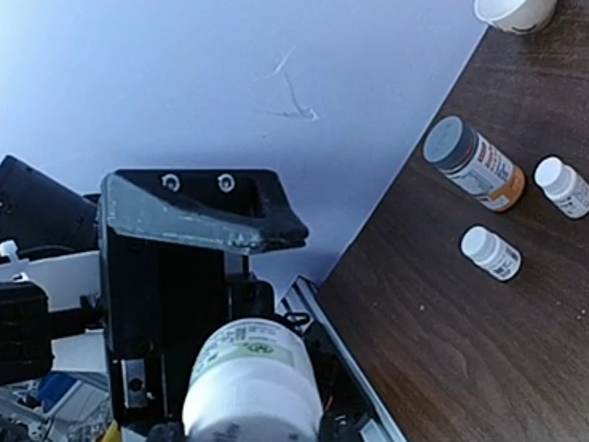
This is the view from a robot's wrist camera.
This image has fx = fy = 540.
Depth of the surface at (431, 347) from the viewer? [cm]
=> The camera is 54.1 cm from the surface at (431, 347).
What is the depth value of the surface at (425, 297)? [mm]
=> It's 585 mm away.
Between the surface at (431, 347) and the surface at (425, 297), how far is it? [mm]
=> Just about 64 mm.
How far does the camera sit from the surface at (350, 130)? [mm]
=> The camera is 774 mm from the surface at (350, 130).
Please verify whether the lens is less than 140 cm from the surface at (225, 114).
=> yes
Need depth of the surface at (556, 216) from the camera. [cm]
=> It's 47.8 cm away.
